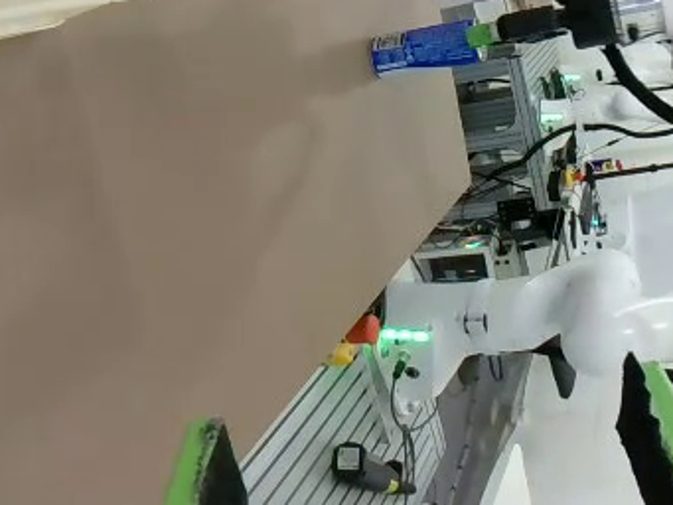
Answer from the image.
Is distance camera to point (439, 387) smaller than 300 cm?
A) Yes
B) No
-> A) Yes
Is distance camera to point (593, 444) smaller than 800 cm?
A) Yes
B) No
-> A) Yes
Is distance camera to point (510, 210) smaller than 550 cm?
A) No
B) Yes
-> B) Yes
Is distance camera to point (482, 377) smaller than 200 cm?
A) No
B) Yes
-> A) No
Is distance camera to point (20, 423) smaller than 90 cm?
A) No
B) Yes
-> B) Yes
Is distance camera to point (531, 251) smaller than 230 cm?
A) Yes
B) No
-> B) No
